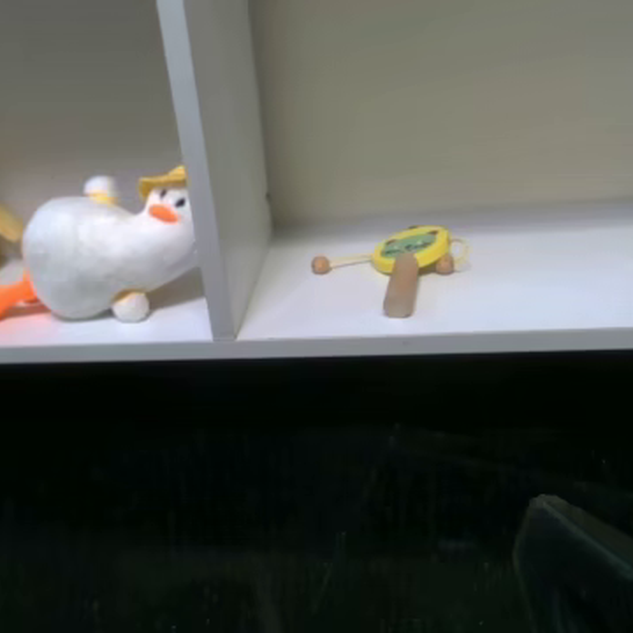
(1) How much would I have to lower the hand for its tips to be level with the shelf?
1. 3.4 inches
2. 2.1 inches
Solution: 1.
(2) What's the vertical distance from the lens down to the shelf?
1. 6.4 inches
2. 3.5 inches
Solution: 1.
